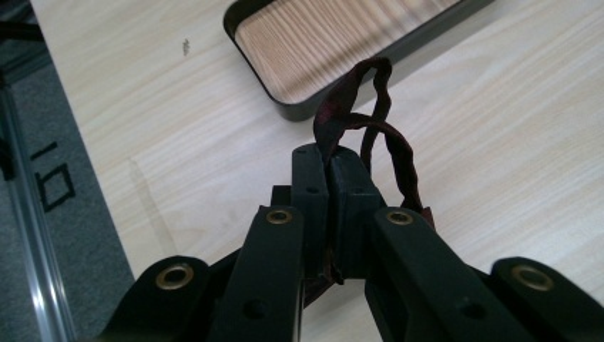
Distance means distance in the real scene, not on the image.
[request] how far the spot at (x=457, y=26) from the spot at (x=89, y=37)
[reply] ~314 millimeters
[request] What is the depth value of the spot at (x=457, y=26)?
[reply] ~229 millimeters
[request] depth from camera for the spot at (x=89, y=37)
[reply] ~278 millimeters
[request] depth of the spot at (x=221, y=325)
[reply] ~48 millimeters
